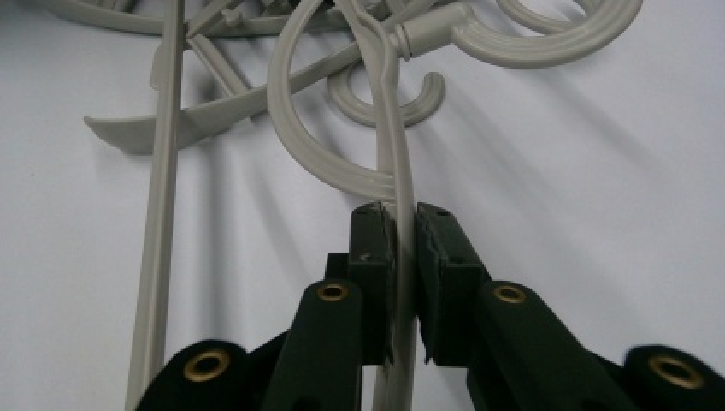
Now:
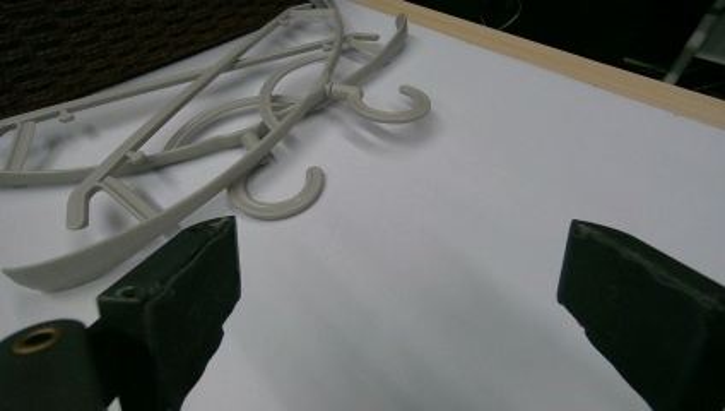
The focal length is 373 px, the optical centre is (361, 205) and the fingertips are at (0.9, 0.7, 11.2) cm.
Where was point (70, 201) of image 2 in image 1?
[157, 55]
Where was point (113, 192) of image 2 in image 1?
[203, 54]
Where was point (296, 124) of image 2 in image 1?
[423, 12]
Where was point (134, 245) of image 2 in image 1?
[217, 122]
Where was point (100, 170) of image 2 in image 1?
[191, 24]
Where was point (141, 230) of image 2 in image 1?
[227, 106]
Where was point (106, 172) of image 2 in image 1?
[198, 28]
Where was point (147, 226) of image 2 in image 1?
[235, 103]
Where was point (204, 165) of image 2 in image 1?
[304, 43]
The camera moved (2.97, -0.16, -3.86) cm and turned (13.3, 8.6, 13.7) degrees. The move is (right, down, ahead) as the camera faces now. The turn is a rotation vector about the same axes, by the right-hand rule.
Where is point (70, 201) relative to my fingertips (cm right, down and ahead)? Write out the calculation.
Same point in image 1: (157, 55)
Lens distortion: small
Corrected for the turn = (157, 55) rotated by (-13.3, -8.6, -13.7) degrees = (69, 198)
Parallax in y = 198 - 201 = -3 px, too small to triangulate
Estimated depth ≈ 22.1 cm
Right of the camera ≈ -17.4 cm
Down from the camera ≈ -0.2 cm
From the fingertips = (right, down, depth) - fingertips = (-17.4, -0.2, 22.1) - (0.9, 0.7, 11.2) = (-18.3, -0.9, 10.9) cm
Would closing now pinch that exact spot? no
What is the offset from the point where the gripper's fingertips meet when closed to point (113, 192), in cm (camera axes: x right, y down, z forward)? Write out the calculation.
Same point in image 1: (203, 54)
Lens distortion: small
Corrected for the turn = (203, 54) rotated by (-13.3, -8.6, -13.7) degrees = (120, 187)
Parallax in x = 120 - 113 = 7 px, too small to triangulate
Estimated depth ≈ 23.1 cm
Right of the camera = (x - centre x) * depth / focal length = (113 - 361) * 23.1 / 373 = -15.4 cm
Down from the camera = (y - centre y) * depth / focal length = (192 - 205) * 23.1 / 373 = -0.8 cm
From the fingertips = (right, down, depth) - fingertips = (-15.4, -0.8, 23.1) - (0.9, 0.7, 11.2) = (-16.3, -1.5, 11.9) cm
Would closing now pinch that exact spot? no
